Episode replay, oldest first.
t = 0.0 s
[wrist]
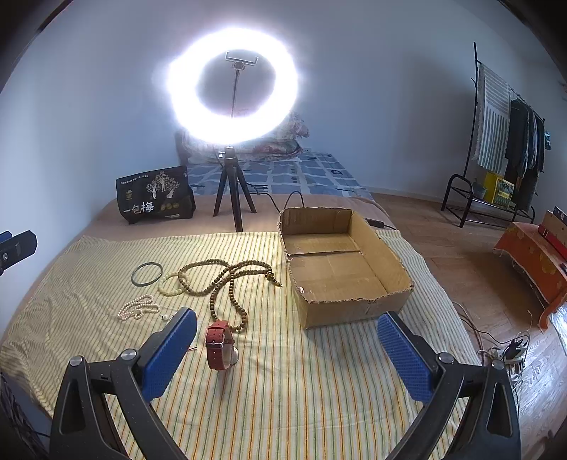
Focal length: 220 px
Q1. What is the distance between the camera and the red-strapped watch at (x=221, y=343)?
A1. 207 mm.

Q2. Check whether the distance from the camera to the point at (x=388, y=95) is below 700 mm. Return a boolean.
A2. False

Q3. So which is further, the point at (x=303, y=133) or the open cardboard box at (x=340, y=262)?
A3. The point at (x=303, y=133).

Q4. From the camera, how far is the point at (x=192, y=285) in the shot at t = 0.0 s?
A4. 344 mm.

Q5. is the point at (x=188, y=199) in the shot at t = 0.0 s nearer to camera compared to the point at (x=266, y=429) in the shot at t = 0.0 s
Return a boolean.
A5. False

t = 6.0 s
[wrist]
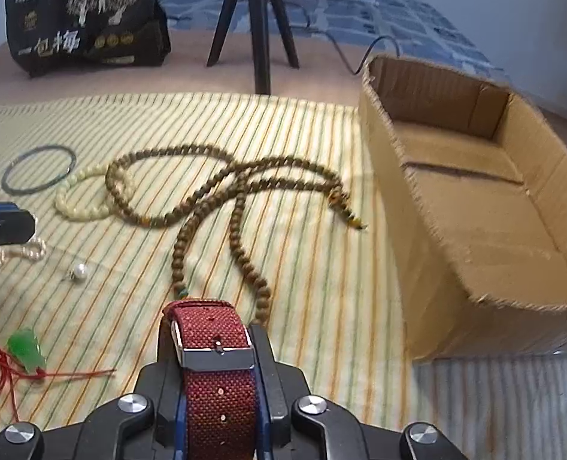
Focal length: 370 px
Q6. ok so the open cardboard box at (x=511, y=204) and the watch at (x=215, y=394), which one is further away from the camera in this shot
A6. The open cardboard box.

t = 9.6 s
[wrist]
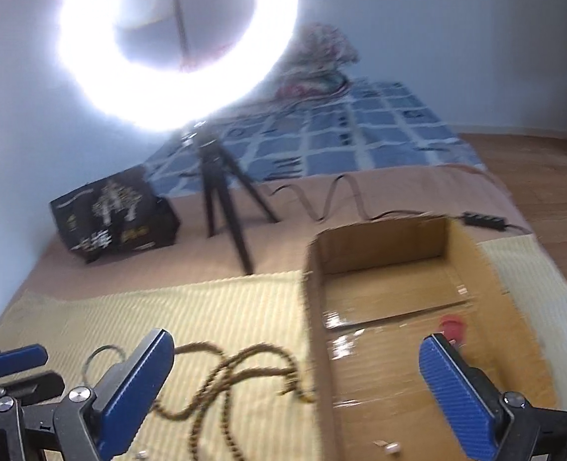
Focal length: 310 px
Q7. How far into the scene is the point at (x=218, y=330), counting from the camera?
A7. 328 mm.

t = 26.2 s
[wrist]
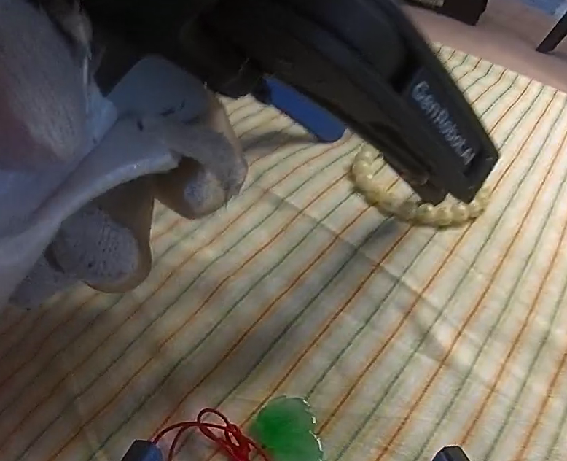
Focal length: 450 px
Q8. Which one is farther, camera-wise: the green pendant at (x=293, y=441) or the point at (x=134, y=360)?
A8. The point at (x=134, y=360).

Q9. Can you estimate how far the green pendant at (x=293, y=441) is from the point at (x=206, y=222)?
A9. 93 mm.

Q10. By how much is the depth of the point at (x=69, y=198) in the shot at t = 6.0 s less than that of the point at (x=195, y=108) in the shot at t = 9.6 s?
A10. 95 mm.

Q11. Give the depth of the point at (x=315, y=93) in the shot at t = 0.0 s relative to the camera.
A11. 1368 mm.

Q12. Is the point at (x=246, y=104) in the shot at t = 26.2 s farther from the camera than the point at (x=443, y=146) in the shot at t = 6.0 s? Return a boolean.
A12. False

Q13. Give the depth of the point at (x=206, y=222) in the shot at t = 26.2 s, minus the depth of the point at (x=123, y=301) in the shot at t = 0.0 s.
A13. -118 mm.

